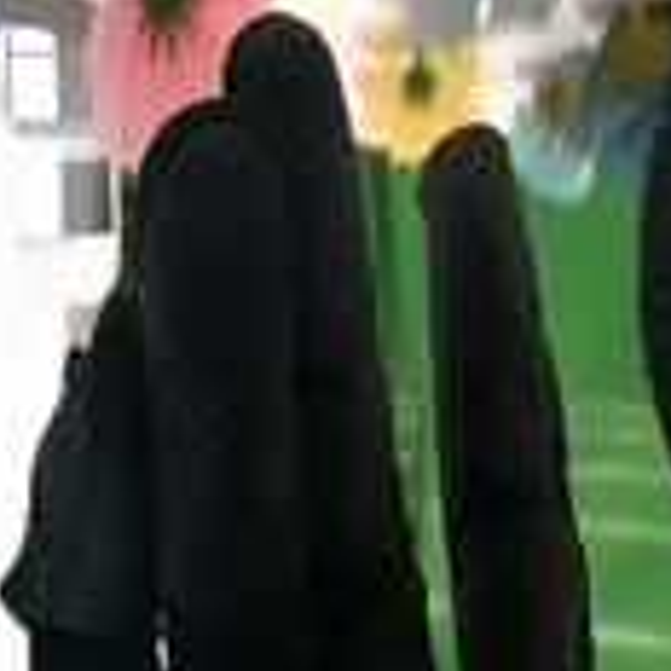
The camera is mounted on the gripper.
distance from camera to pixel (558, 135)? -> Estimated at 219 millimeters.
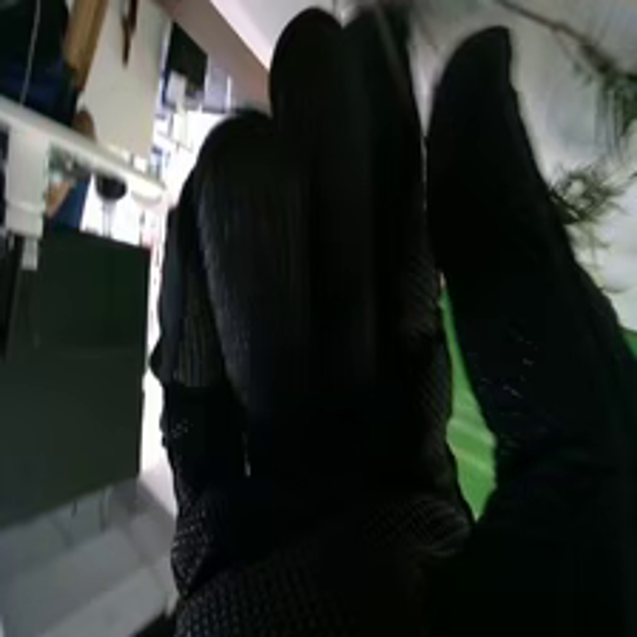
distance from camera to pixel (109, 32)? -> Estimated at 1757 millimeters.
